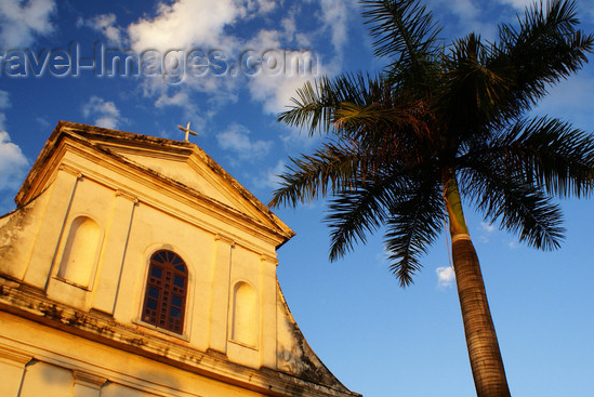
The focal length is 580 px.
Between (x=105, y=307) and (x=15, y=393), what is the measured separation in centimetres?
219

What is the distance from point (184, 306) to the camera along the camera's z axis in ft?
38.5

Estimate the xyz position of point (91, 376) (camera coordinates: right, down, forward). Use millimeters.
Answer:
(-3366, 2923, 9377)

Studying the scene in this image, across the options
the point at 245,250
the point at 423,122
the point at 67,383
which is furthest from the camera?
the point at 245,250

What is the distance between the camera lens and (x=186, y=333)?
1133cm

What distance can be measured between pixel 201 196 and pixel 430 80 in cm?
567

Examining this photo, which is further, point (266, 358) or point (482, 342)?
point (266, 358)

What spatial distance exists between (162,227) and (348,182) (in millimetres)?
4099

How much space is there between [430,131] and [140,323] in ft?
21.8

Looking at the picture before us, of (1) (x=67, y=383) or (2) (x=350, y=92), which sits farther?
(2) (x=350, y=92)

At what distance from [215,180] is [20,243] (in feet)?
17.3

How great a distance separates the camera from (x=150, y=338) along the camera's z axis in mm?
10400

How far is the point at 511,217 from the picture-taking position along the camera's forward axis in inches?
475

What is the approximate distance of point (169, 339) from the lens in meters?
10.9

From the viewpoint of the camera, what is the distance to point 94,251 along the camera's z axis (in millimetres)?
11024

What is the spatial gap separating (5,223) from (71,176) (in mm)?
1808

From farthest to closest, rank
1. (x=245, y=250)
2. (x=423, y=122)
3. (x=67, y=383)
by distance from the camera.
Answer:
(x=245, y=250) > (x=423, y=122) > (x=67, y=383)

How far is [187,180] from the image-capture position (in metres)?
13.7

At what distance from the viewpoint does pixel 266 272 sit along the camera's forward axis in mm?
13927

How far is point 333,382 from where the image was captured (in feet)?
42.6

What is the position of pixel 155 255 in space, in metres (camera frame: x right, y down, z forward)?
(-2.94, 1.19, 11.93)

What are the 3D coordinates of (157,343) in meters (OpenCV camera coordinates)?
(-2.50, 2.60, 10.29)
